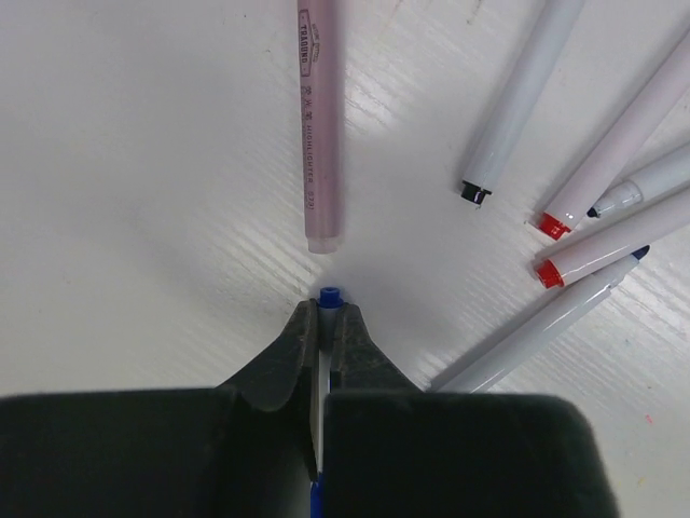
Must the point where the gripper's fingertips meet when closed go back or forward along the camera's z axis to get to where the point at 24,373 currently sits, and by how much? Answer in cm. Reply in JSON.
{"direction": "forward", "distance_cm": 2.7}

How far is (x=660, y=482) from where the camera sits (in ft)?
0.490

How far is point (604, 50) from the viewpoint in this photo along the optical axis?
0.118 meters

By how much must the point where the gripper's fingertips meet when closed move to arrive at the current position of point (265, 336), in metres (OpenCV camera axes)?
(-0.025, 0.010, 0.007)

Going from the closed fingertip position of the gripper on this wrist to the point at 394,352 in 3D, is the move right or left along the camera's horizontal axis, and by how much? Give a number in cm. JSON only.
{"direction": "right", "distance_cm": 2.2}

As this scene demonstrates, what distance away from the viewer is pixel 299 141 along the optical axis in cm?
13.6

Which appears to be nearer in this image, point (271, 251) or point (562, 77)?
point (562, 77)

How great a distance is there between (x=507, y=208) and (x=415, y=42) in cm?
5.7

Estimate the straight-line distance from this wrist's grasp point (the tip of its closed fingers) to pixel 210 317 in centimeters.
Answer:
4.6

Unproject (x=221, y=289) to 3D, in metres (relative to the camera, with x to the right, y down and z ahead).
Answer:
(-0.046, 0.009, 0.154)

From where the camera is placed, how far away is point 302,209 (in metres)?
0.142

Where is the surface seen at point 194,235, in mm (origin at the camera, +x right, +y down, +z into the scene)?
(-55, -10, 150)

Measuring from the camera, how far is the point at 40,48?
0.139 meters

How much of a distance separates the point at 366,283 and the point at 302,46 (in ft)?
0.249

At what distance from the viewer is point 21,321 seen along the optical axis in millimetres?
170

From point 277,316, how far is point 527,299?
0.087 meters

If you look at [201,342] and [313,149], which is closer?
[313,149]

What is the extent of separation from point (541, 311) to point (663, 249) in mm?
40

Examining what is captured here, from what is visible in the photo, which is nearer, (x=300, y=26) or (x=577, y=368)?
(x=300, y=26)

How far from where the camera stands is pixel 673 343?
136mm

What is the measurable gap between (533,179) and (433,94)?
0.131 feet

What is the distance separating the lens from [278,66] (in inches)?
5.13

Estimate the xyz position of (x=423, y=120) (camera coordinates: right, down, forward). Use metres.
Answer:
(0.023, -0.044, 0.129)

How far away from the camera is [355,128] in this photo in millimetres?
133

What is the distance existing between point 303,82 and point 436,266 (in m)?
0.071
